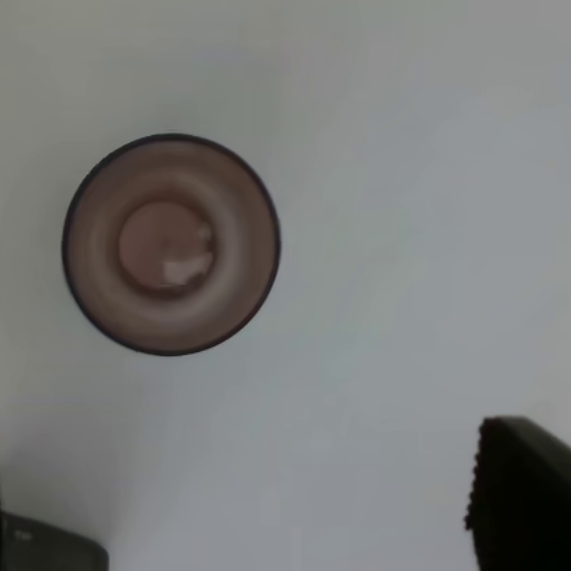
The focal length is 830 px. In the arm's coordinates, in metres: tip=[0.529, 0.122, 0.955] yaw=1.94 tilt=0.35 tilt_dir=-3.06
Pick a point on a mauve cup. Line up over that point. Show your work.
Mauve cup: pixel (171, 230)
Spot straight below the gripper: (157, 283)
Error right in the picture ~ 0.006 m
Error up in the picture ~ 0.023 m
Picture right, in the arm's axes = (cos(yaw), sin(yaw)) = (cos(1.94), sin(1.94)) = (-0.361, 0.933)
Picture up, in the arm's axes = (-sin(yaw), cos(yaw)) = (-0.933, -0.361)
Move = error right * picture right + error up * picture up = 0.006 * (-0.361, 0.933) + 0.023 * (-0.933, -0.361) = (-0.024, -0.003) m
New position = tip + move = (0.529, 0.122) + (-0.024, -0.003) = (0.505, 0.119) m
Length of the move = sqrt((-0.024)**2 + (-0.003)**2) = 0.024 m
Already lined up (within 0.02 m)? 0.024 >= 0.02, so no
